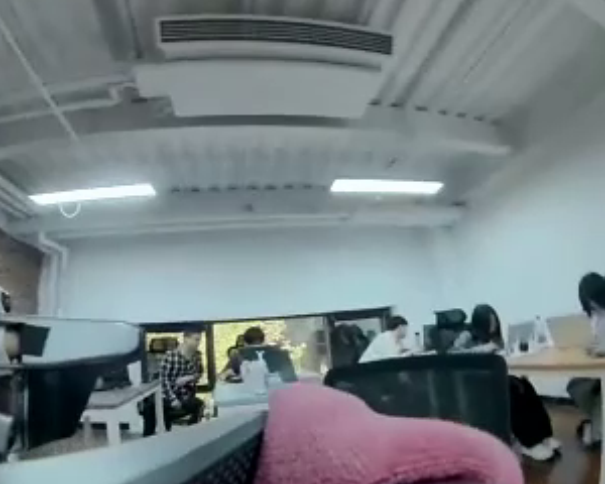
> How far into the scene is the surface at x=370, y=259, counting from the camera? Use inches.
166.4 in from the camera.
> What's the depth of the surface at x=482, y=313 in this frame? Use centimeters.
Looks like 206.3 cm.
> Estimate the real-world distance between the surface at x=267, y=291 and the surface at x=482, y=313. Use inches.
My estimate is 100.7 in.
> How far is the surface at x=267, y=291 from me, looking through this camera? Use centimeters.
387.5 cm.
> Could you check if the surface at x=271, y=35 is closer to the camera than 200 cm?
yes
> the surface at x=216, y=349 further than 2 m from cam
yes
